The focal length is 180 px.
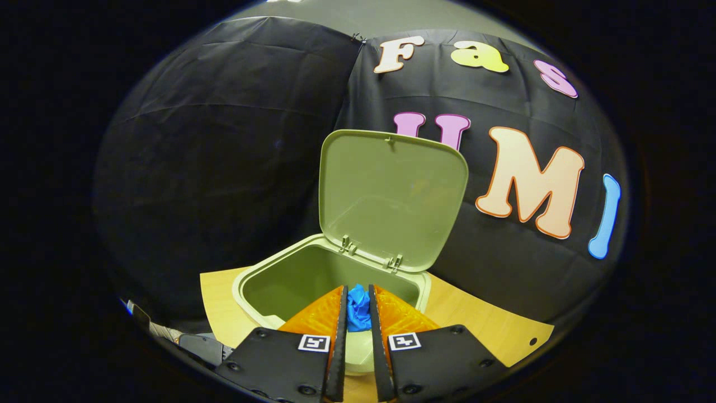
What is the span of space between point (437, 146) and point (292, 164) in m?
0.742

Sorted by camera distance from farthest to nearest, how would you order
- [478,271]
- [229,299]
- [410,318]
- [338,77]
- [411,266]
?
[338,77]
[478,271]
[229,299]
[411,266]
[410,318]

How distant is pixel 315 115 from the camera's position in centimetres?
73.5

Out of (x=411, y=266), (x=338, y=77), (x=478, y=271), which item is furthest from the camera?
(x=338, y=77)

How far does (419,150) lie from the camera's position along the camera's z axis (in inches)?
6.61

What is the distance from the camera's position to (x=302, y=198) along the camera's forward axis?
0.853 meters

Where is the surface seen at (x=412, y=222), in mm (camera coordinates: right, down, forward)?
(67, 22, 214)

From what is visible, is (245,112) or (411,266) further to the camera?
(245,112)

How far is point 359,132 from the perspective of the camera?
0.187 m

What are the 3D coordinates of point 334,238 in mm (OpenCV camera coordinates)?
(-43, 62, 302)

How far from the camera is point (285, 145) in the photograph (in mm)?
707

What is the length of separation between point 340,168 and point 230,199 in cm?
69.4

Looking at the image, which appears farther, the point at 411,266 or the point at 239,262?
the point at 239,262

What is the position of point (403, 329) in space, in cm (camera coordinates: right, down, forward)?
(2.2, 7.0, 6.6)

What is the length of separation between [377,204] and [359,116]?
2.499 feet

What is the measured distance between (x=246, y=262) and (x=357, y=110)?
3.531ft

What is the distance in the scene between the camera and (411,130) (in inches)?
23.37

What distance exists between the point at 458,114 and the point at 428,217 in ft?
1.674

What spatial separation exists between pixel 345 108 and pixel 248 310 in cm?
99.9

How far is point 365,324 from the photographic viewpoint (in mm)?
90

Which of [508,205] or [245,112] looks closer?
[508,205]

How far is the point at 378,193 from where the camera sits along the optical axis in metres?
0.215

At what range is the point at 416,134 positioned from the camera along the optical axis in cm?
58.6
